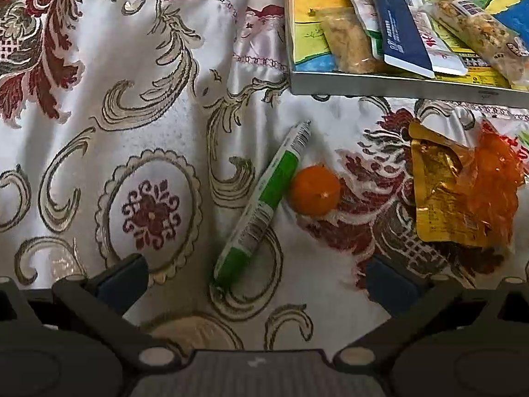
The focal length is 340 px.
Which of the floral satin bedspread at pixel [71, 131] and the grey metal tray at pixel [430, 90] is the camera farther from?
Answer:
grey metal tray
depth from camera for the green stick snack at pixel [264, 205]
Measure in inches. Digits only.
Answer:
8.7
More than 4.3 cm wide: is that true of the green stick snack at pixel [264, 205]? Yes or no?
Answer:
no
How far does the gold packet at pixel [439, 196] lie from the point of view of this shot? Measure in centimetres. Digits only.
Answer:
22.1
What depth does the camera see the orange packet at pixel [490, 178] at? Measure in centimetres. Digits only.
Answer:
22.1
